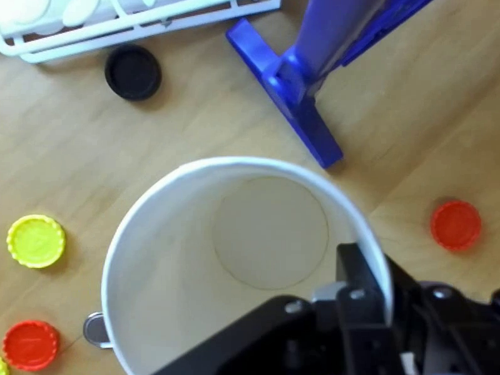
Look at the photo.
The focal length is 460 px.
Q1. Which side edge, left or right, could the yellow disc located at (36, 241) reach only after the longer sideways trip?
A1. right

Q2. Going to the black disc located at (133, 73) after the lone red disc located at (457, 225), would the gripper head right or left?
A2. left

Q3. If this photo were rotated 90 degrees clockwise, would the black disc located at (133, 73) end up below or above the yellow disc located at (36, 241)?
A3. below

